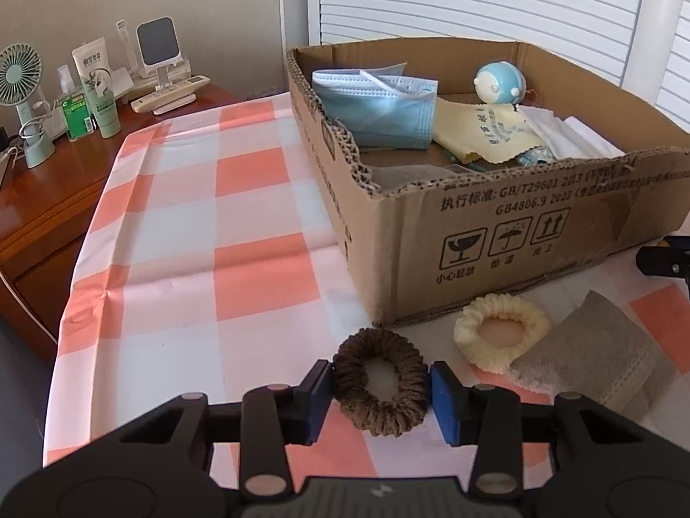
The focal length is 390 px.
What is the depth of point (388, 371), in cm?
15.6
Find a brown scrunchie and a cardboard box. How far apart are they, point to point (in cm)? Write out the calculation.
Brown scrunchie: at (379, 389), depth: about 15.1 cm
Cardboard box: at (491, 235), depth: about 15.9 cm
Difference in the image plane: about 7.8 cm
Depth difference = 15.9 - 15.1 = 0.8 cm
Distance = sqrt(difference in the image plane^2 + depth difference^2) = sqrt(7.8^2 + 0.8^2) = 7.8 cm
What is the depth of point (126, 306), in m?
0.18
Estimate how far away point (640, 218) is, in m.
0.20
